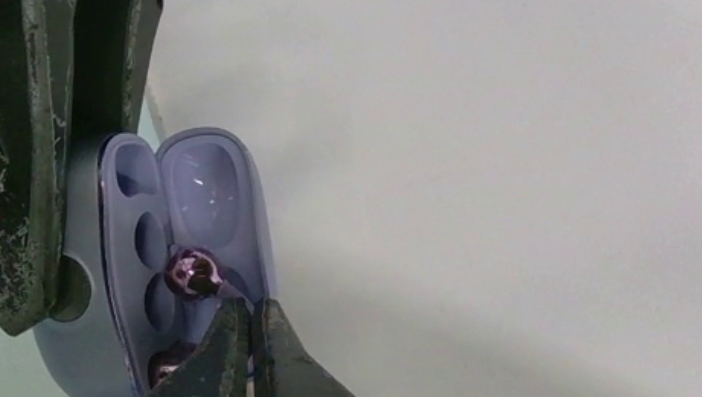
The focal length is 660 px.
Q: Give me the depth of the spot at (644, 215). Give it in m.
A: 0.526 m
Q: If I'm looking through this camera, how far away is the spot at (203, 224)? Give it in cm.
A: 15.8 cm
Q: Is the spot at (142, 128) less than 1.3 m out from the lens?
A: Yep
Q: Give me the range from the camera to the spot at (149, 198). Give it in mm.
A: 144 mm
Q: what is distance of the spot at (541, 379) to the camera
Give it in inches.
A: 22.0 in
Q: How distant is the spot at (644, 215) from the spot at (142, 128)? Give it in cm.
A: 47.8 cm
